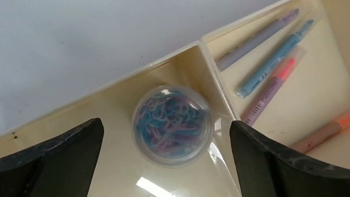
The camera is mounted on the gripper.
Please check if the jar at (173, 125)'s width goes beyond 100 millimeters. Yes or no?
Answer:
no
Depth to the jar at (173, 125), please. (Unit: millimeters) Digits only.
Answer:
167
